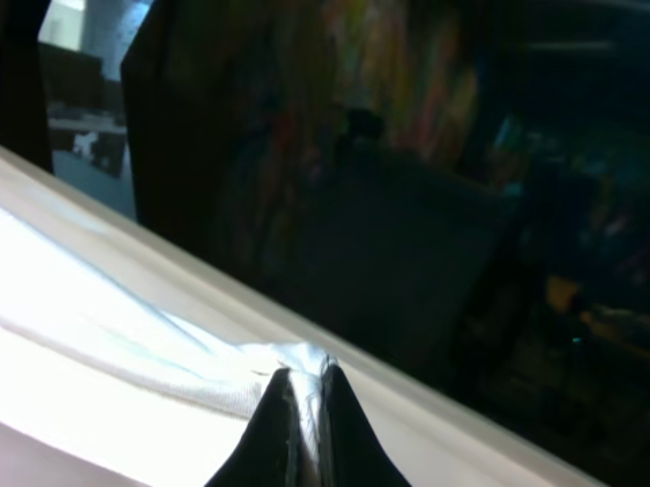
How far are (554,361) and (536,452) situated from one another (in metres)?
0.098

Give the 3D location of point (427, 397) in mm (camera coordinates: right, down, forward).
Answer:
(113, 170, 490)

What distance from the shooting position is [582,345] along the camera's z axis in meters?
0.428

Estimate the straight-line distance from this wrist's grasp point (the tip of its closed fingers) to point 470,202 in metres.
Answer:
0.398

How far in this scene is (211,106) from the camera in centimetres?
57.9

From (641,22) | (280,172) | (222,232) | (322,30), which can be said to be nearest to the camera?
(641,22)

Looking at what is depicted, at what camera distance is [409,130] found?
0.471 meters

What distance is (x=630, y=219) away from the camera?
398 mm

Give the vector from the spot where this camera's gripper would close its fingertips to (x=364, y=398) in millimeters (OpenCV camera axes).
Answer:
(47, 139, 397)

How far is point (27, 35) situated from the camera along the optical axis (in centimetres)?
72.3

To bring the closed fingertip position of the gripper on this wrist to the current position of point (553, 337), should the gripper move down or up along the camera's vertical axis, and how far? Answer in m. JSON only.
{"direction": "down", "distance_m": 0.059}

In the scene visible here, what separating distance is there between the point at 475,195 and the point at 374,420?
0.872 feet

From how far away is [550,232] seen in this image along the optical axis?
428 mm

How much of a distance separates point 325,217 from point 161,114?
0.965 feet

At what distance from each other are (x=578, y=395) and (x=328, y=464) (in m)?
0.464

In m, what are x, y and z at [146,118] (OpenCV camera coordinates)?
(-0.260, -0.183, 0.631)

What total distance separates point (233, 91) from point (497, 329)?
424 mm

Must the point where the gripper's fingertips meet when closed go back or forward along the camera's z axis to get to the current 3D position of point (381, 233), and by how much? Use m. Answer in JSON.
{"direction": "forward", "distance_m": 0.406}

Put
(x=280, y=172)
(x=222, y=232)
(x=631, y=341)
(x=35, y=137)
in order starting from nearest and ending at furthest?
(x=631, y=341)
(x=280, y=172)
(x=222, y=232)
(x=35, y=137)

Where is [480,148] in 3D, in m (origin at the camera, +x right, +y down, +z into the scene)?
(0.155, -0.096, 0.443)

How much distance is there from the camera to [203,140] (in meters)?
0.592

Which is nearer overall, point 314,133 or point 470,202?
point 470,202

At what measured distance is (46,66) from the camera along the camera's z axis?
2.337 feet

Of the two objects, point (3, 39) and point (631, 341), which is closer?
point (631, 341)

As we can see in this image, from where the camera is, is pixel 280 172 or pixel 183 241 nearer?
pixel 280 172

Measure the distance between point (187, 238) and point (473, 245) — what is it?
0.390 metres

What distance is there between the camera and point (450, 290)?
0.477m
